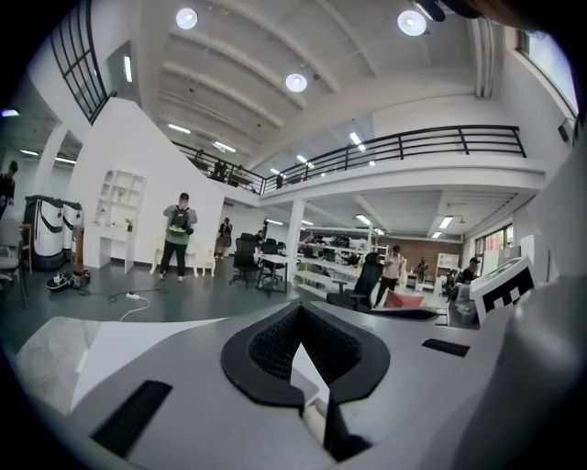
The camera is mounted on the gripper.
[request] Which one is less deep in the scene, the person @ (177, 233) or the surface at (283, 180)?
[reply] the person @ (177, 233)
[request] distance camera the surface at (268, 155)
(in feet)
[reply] 19.4 feet
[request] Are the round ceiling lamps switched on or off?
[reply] The round ceiling lamps are switched on.
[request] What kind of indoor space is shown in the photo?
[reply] It is a large, open office or workshop with a high ceiling and an upper balcony.
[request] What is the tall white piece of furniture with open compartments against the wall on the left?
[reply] A shelving unit
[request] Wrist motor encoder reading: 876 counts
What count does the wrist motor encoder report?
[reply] The wrist motor encoder reports 876 counts.
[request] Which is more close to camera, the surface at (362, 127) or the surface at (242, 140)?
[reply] the surface at (362, 127)
